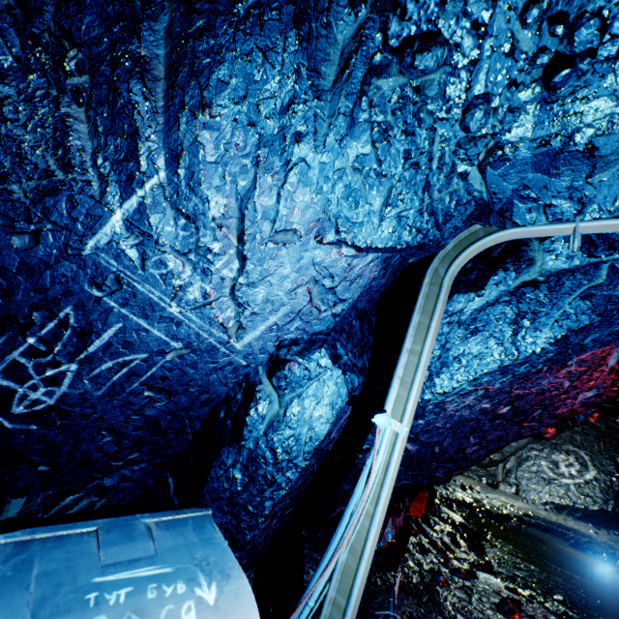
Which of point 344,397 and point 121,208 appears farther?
point 344,397

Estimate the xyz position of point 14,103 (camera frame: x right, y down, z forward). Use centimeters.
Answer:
(-136, -95, 143)

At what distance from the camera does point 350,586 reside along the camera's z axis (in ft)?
7.08

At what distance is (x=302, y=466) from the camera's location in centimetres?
268

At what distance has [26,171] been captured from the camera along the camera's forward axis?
1539 mm

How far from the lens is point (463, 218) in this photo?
2410mm

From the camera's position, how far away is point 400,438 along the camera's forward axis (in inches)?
91.0

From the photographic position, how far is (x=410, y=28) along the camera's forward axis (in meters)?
1.61

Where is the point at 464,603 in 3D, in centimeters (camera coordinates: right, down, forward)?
(204, 385, 406)

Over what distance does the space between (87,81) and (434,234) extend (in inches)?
90.3

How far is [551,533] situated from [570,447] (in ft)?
19.2

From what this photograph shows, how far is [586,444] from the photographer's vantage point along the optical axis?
1407 cm

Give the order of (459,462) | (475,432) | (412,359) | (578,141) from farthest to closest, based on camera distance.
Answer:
(459,462)
(475,432)
(412,359)
(578,141)

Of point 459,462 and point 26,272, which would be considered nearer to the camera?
point 26,272

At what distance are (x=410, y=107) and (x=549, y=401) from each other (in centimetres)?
280

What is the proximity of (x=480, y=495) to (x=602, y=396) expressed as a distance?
36.9 ft

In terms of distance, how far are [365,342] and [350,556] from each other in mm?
1683

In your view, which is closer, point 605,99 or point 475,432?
point 605,99

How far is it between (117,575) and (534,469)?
711 inches

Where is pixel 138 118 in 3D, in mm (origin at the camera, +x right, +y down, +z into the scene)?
(-862, -965, 1563)

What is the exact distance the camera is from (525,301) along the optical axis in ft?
7.84

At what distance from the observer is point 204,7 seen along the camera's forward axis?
4.78 feet

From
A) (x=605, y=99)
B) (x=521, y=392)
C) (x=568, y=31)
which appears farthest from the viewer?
(x=521, y=392)
